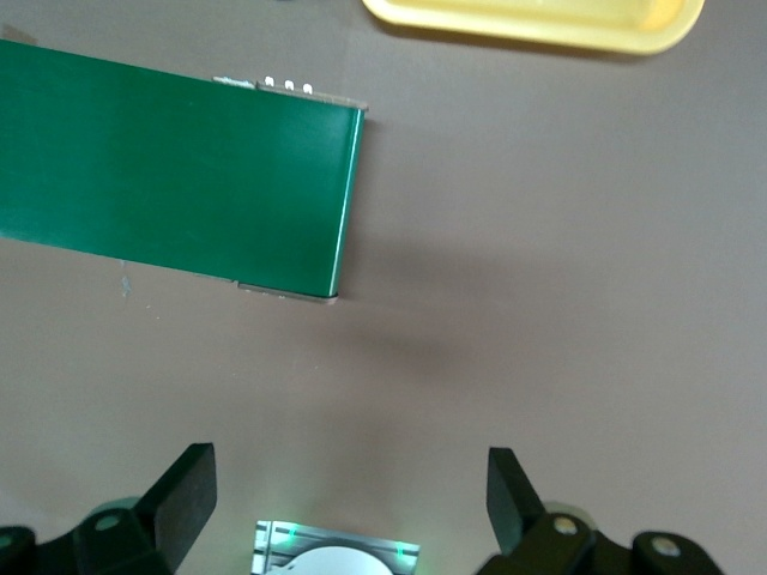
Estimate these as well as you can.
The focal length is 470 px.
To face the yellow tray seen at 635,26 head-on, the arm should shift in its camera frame up.
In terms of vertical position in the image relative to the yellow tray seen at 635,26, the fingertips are further down.
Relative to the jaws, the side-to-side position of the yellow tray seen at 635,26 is 8.4 inches to the right.
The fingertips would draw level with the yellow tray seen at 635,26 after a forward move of 9.2 inches.
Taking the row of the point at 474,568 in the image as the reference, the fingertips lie above it.
